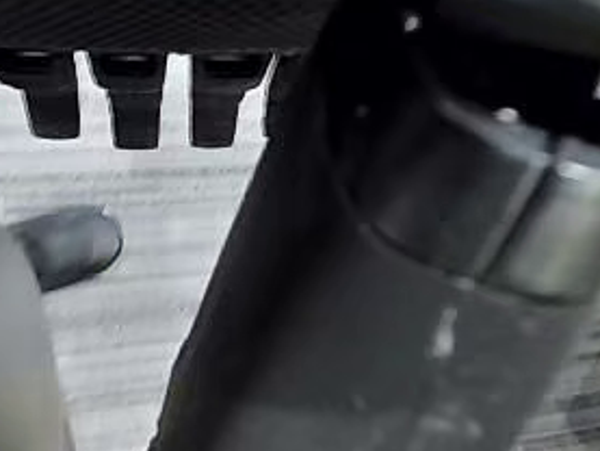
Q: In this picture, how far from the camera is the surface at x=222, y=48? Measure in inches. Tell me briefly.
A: The depth of the surface at x=222, y=48 is 3.4 in.
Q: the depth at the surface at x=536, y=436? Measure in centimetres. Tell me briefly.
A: In this image, the depth of the surface at x=536, y=436 is roughly 79.3 cm.
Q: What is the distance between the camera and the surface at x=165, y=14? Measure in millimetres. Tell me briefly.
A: The z-distance from the camera to the surface at x=165, y=14 is 70 mm.
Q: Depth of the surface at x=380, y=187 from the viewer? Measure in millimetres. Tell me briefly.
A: The surface at x=380, y=187 is at a depth of 53 mm.
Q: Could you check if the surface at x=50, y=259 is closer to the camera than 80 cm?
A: Yes.
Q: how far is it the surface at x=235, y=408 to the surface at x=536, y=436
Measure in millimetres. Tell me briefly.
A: distance from the surface at x=235, y=408 to the surface at x=536, y=436 is roughly 809 mm
